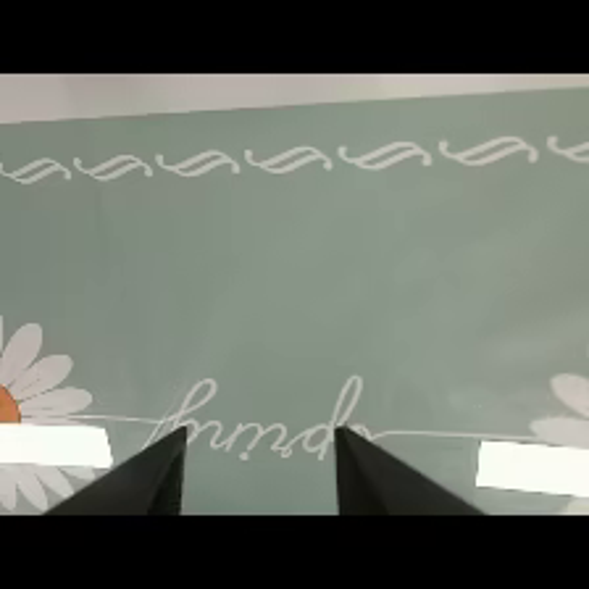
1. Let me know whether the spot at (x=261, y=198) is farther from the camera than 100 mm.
yes
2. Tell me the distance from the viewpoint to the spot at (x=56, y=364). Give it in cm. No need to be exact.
The depth is 30 cm.
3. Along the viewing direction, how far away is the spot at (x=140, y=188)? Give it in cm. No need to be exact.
That's 26 cm.
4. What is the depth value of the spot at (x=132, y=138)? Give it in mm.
Around 250 mm.
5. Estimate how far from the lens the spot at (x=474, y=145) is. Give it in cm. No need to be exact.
Roughly 23 cm.
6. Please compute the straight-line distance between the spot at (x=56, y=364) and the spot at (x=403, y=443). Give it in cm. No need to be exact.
Roughly 17 cm in a straight line.
